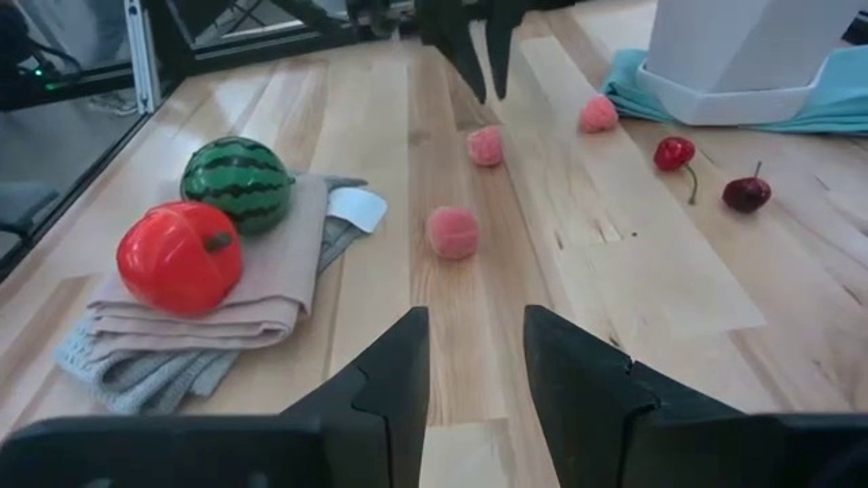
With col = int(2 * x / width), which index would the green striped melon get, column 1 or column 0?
column 0

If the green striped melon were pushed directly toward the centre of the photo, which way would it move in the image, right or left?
right

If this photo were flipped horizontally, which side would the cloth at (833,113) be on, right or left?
left

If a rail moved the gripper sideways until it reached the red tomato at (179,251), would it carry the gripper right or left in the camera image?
left

